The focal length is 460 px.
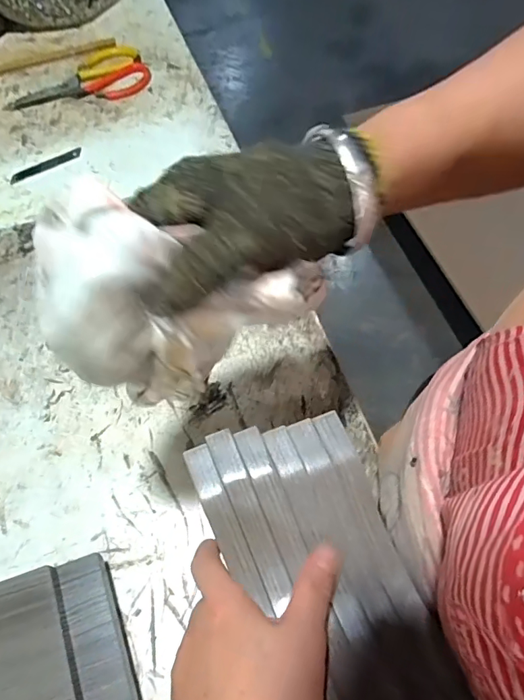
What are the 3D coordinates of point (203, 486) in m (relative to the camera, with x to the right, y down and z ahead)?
(-0.033, 0.078, 0.248)

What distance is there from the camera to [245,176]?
0.767 feet

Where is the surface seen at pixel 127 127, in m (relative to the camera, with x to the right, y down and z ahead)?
(-0.189, -0.293, 0.706)

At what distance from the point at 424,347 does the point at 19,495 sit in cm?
143.7

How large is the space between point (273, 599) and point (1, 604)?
210mm

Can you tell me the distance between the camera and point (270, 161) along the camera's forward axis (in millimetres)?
239

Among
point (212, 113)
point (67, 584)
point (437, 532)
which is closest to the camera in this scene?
point (437, 532)

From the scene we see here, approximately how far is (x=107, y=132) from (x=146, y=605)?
625 mm

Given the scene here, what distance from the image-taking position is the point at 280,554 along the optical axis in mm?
244

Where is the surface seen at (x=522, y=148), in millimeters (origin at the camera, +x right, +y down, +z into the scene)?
(142, -104, 296)

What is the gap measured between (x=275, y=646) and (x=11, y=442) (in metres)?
0.336

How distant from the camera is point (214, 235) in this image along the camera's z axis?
0.741ft

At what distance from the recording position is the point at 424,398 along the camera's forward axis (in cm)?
27.4

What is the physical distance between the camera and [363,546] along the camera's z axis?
0.251 m

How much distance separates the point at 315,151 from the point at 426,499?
0.184 metres

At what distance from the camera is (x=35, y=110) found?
0.737 metres

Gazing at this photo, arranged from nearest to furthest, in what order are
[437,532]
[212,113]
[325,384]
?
1. [437,532]
2. [325,384]
3. [212,113]

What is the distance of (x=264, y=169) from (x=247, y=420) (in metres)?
0.244

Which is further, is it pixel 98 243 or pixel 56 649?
pixel 56 649

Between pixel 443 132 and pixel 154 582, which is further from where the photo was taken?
pixel 154 582

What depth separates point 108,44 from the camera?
81.9 cm

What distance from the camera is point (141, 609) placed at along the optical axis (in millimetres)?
333

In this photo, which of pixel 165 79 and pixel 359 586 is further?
pixel 165 79
